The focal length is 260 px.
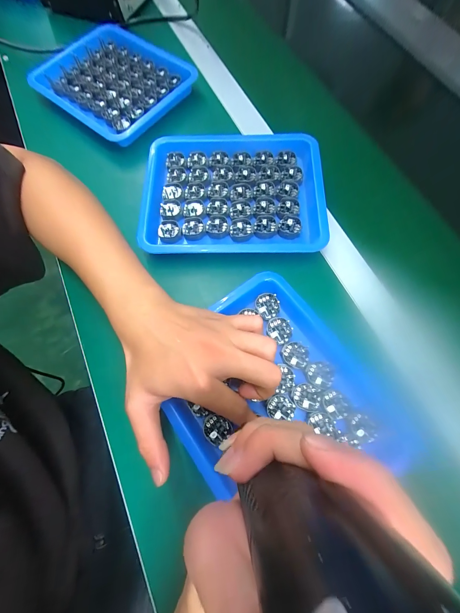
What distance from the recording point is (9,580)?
0.706 feet

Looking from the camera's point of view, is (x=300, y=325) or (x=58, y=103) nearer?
(x=300, y=325)

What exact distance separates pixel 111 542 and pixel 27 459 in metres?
0.18

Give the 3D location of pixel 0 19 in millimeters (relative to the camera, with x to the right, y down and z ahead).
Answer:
(-506, -635, 573)

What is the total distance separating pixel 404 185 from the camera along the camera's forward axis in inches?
57.96

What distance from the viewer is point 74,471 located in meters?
0.33

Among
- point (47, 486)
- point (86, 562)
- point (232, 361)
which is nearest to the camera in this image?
point (232, 361)

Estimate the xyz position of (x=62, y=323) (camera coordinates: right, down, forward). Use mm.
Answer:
(-702, 72, 1086)

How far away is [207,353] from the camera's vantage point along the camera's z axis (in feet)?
0.65

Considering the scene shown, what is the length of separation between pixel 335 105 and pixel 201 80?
1.35 metres

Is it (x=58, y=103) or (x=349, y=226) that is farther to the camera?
(x=349, y=226)

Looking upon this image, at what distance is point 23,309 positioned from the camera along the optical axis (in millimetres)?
1139

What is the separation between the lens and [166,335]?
0.21 m

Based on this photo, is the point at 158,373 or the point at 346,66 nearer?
the point at 158,373

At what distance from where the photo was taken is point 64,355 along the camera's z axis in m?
1.07

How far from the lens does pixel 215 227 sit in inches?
12.49

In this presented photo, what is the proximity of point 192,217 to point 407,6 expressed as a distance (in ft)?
4.43

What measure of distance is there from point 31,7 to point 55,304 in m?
1.00

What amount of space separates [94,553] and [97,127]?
22.40 inches

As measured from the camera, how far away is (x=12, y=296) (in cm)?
111.9

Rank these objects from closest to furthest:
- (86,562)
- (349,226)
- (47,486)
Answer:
1. (47,486)
2. (86,562)
3. (349,226)

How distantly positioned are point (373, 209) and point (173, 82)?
5.161 ft

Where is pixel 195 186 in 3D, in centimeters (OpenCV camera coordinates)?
(-4.5, -15.6, 33.8)
